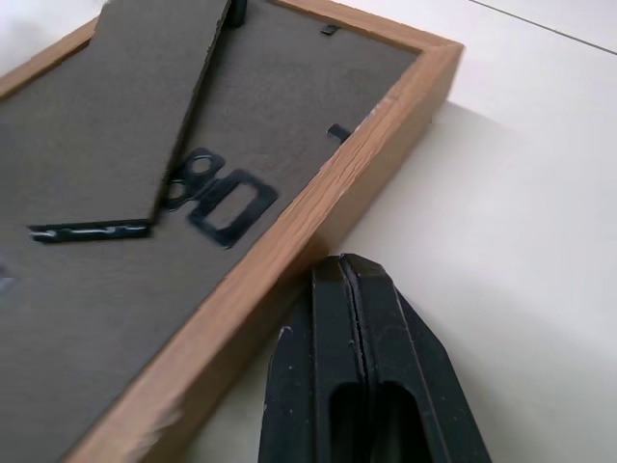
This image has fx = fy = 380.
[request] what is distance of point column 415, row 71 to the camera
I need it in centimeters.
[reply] 11.2
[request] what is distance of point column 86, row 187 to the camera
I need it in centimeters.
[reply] 10.4
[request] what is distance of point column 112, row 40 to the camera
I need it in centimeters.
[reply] 14.1
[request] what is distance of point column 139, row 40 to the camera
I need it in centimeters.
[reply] 13.6
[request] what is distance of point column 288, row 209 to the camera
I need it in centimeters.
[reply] 9.0
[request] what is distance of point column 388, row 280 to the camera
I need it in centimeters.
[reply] 7.3
